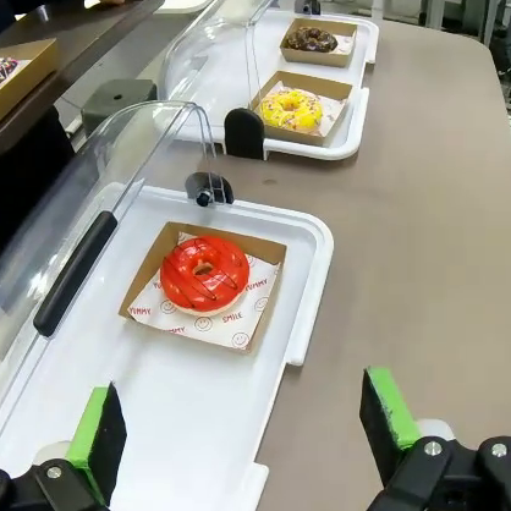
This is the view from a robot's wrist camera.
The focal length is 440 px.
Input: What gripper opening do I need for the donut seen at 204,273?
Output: 91 millimeters.
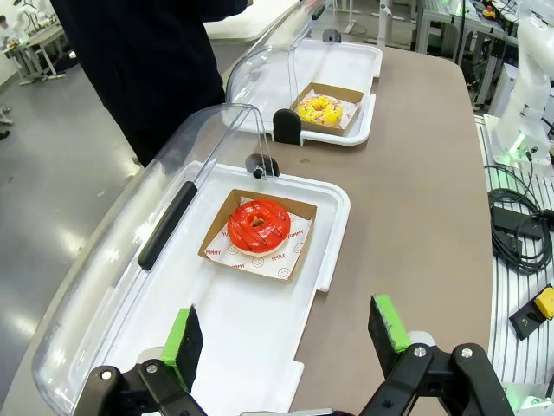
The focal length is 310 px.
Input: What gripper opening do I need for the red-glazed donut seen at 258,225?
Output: 90 millimeters.
